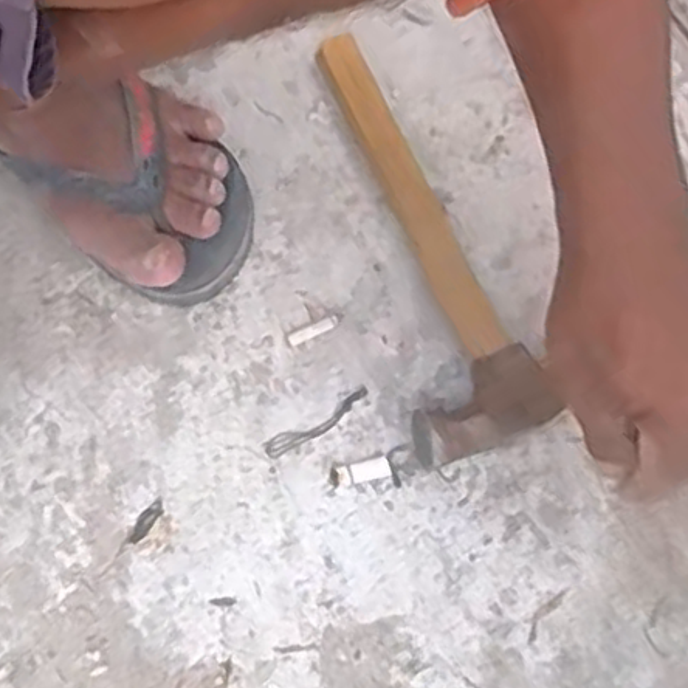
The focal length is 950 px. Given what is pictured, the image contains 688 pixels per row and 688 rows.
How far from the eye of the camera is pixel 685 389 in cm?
37.6

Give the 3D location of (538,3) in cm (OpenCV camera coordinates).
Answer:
(7.1, -12.6, 35.3)

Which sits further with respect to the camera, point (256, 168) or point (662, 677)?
point (256, 168)

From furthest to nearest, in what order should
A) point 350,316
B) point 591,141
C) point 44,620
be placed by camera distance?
point 350,316, point 44,620, point 591,141

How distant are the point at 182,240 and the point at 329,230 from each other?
92mm

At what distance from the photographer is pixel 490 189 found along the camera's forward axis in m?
0.576

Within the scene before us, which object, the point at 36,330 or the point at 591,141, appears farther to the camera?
the point at 36,330

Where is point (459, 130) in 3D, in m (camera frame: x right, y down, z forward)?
(0.070, -0.131, 0.585)

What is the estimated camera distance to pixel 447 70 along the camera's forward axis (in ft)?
1.966

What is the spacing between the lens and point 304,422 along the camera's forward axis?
1.698 ft

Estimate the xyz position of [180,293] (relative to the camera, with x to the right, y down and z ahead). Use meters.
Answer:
(-0.091, -0.028, 0.518)

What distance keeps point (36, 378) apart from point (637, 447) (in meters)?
0.308

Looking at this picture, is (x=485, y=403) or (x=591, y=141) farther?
(x=485, y=403)

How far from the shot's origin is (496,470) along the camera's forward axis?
52.1 cm

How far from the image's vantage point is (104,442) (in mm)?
503

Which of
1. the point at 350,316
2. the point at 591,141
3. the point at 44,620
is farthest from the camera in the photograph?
the point at 350,316

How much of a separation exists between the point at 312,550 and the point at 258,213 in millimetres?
196

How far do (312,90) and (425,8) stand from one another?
3.72 inches

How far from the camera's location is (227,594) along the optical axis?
0.487 meters

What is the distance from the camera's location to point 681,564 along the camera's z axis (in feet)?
1.699

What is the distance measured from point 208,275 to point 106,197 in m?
0.070

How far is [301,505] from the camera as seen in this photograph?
50.4 cm

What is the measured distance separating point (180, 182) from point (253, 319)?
0.087 meters
